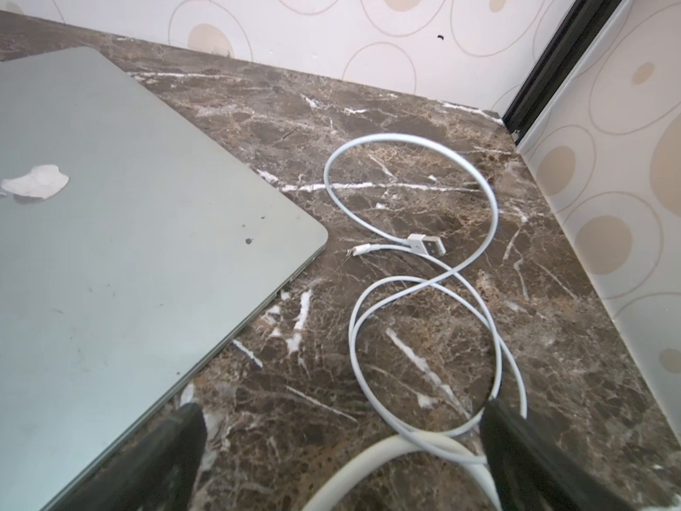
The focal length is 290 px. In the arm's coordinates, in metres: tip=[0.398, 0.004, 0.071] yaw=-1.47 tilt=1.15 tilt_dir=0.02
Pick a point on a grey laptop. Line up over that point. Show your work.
Grey laptop: pixel (95, 288)
Going straight down, the gripper lands at: (321, 443)
Offset right in the picture ≈ -0.124 m
Offset up in the picture ≈ 0.058 m
Picture right, in the arm's axes = (cos(yaw), sin(yaw)) = (cos(-1.47), sin(-1.47)) = (0.101, -0.995)
Picture up, in the arm's axes = (-sin(yaw), cos(yaw)) = (0.995, 0.101)
Move = offset right × picture right + offset up × picture up = -0.124 × (0.101, -0.995) + 0.058 × (0.995, 0.101) = (0.045, 0.129) m
New position = tip + move = (0.398, 0.004) + (0.045, 0.129) = (0.443, 0.133) m
Length of the move = √(0.045² + 0.129²) = 0.137 m
Lined up to begin with (within 0.02 m)? 0.137 ≥ 0.02, so no
